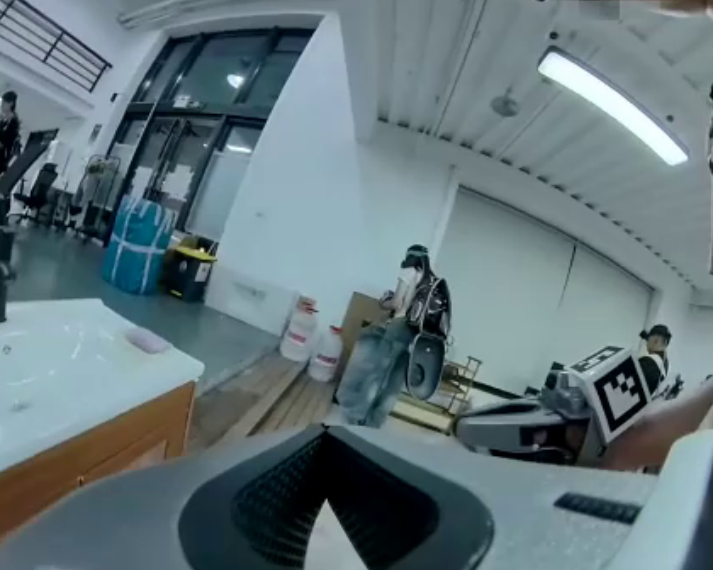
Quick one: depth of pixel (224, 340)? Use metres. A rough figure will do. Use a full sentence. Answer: The distance from the camera to pixel (224, 340) is 1.96m.
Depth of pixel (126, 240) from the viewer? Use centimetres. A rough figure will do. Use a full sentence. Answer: Looking through the camera, pixel (126, 240) is about 192cm away.
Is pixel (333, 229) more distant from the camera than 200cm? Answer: Yes.
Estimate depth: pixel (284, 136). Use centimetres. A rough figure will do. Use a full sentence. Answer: Pixel (284, 136) is at a depth of 289cm.
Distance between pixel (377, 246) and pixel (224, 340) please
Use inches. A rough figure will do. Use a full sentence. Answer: As the crow flies, pixel (377, 246) to pixel (224, 340) is 72in.
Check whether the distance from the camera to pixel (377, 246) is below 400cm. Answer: Yes.
